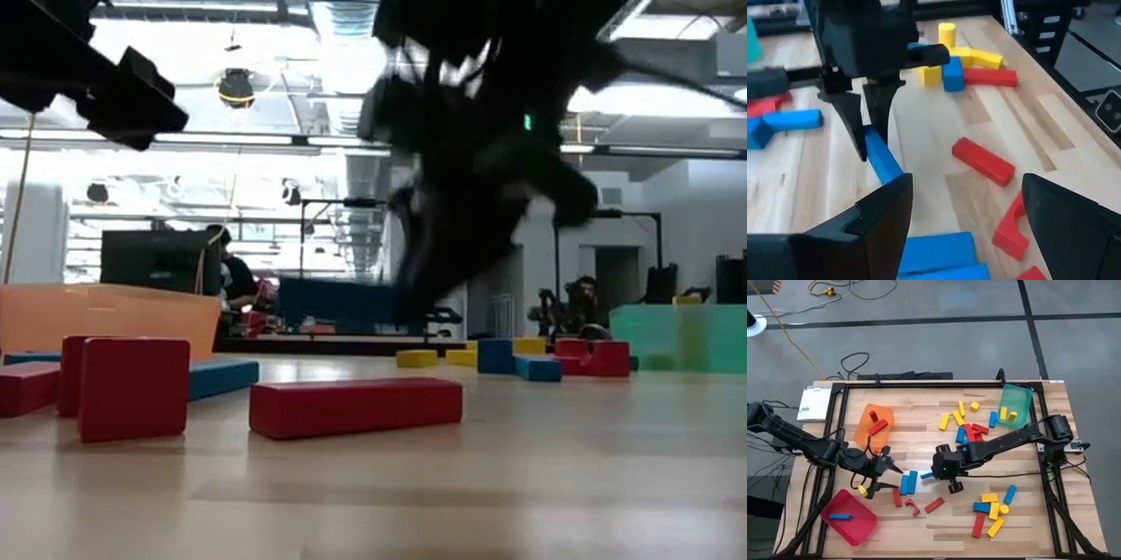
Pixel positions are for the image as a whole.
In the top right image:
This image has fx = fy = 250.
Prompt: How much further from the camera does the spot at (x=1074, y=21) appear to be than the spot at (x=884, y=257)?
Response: Approx. 244.5 cm

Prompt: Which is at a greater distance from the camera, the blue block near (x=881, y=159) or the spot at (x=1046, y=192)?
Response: The blue block near (x=881, y=159)

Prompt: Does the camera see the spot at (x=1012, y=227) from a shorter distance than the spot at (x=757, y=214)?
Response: Yes

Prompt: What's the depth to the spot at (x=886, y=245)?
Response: Approx. 7.4 cm

